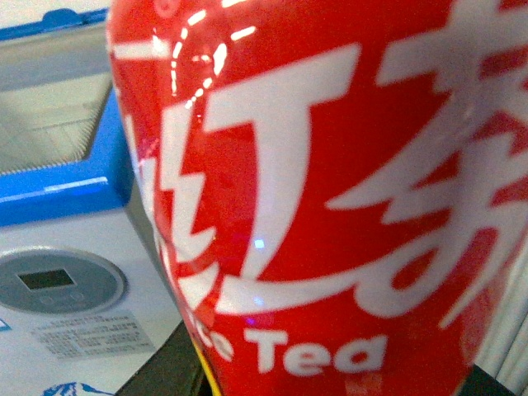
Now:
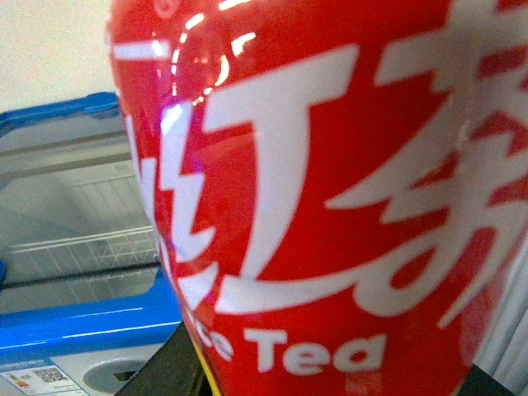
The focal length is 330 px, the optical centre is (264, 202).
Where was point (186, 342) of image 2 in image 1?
on the gripper
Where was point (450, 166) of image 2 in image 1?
[452, 166]
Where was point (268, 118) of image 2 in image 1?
moved
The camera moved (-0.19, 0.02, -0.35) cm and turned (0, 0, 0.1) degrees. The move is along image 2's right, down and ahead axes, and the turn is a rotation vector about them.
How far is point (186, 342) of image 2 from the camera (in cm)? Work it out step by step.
In image 1: it moves with the camera, so can't triangulate
Depth ≈ 6.7 cm
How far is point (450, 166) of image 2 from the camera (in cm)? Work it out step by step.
In image 1: (452, 166)
Lens distortion: small
With the camera's turn undone = (452, 166) rotated by (0, 0, -0.1) degrees = (452, 166)
Disparity in x = 452 − 450 = 2 px, too small to triangulate
Depth ≈ 5.3 cm
